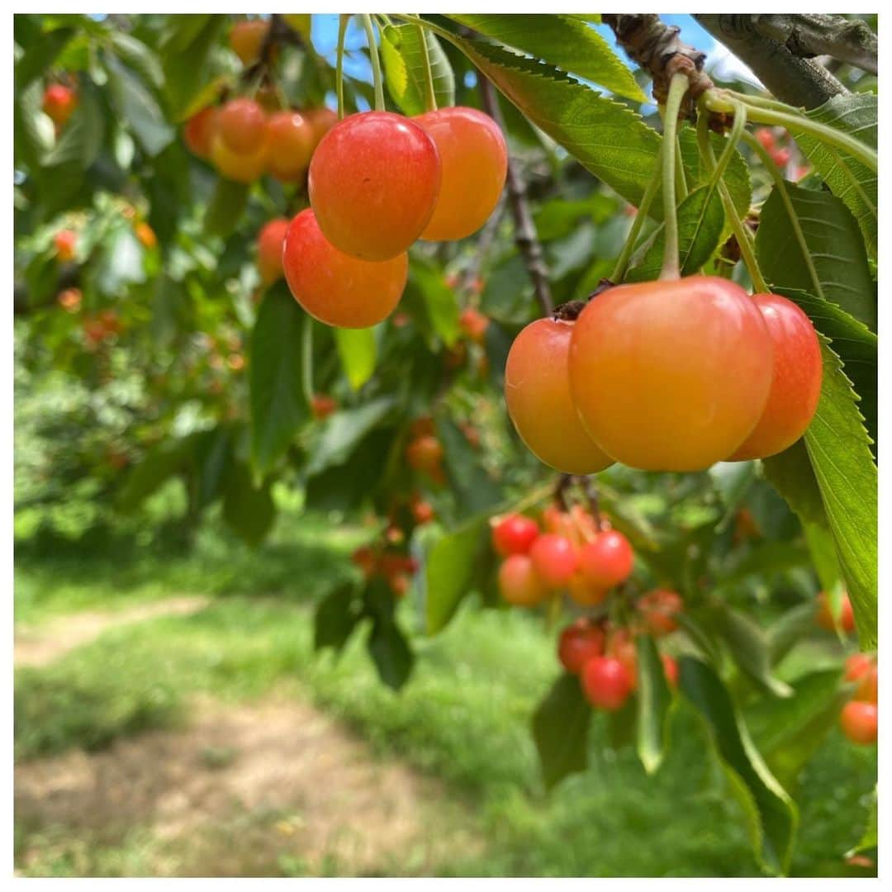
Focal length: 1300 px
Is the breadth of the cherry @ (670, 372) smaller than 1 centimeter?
No.
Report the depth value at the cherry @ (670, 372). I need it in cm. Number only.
16.7
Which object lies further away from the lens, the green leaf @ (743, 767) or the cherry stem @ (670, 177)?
green leaf
